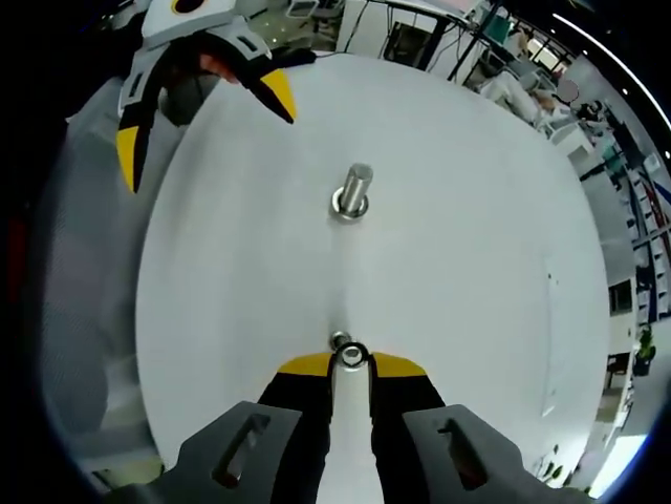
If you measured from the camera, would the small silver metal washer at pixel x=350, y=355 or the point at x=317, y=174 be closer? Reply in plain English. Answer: The small silver metal washer at pixel x=350, y=355 sits closer.
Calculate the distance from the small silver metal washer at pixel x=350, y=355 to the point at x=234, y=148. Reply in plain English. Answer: I get 9.9 in.
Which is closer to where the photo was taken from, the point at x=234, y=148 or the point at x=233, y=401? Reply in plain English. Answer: The point at x=233, y=401 is the nearer one.
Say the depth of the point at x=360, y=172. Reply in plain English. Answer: Approximately 6.2 in.
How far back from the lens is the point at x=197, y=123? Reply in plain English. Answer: It's about 8.9 in away.
